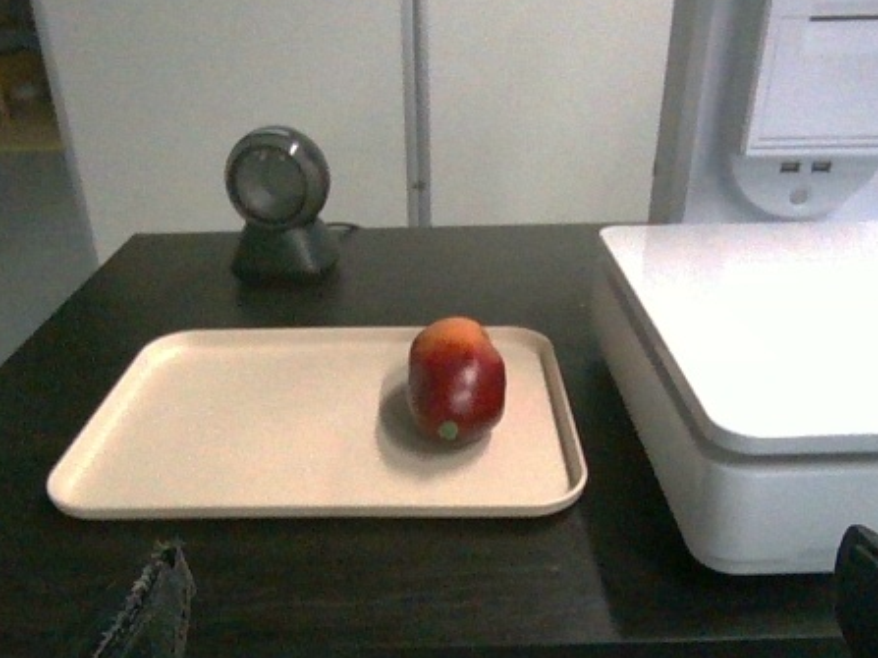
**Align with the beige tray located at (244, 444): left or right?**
left

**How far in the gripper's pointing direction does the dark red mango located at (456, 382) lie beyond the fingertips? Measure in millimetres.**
324

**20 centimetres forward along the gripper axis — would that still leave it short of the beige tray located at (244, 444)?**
Yes.

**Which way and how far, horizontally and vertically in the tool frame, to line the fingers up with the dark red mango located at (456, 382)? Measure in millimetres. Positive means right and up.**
2, -154

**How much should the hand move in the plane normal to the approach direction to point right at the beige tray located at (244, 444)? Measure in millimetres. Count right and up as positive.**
-129, -204

